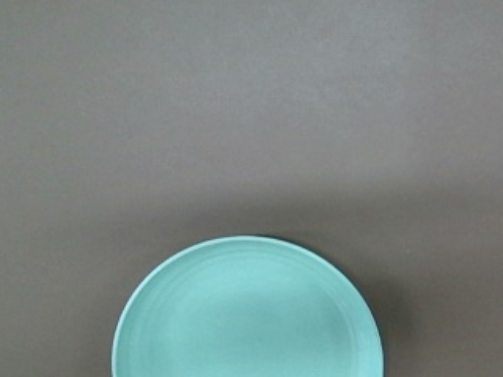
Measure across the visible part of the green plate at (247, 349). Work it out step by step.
Real size: about 19.9 cm
Edges: (112, 363), (382, 363)
Apparent size = 382 - 112 = 270 px
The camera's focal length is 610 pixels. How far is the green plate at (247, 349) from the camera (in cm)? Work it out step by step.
Depth = focal length * real size / apparent size = 610 * 19.9 / 270 = 45.0 cm
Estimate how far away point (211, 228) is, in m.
0.46
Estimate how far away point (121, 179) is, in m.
0.45
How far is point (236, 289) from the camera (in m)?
0.46
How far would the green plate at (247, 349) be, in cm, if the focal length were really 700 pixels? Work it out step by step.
Depth = focal length * real size / apparent size = 700 * 19.9 / 270 = 51.6 cm
